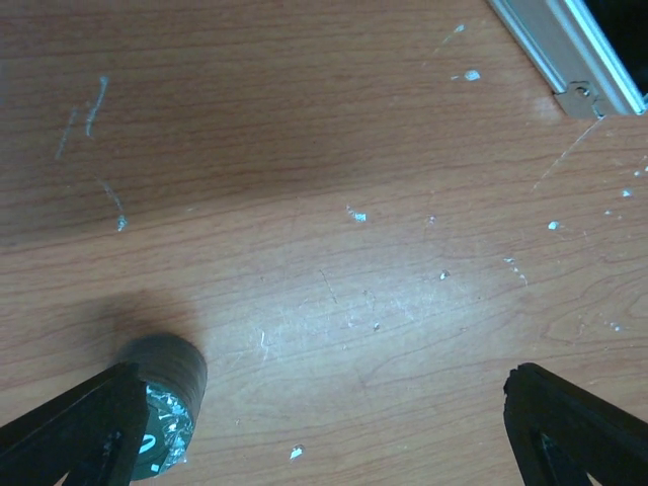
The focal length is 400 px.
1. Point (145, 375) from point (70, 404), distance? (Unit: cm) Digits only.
6.3
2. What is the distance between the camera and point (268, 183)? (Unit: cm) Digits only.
15.2
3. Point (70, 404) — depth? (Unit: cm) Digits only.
7.0
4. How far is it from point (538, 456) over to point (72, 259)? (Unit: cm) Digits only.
15.4
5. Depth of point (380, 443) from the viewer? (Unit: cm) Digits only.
19.3
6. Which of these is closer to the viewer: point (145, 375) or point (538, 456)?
point (538, 456)
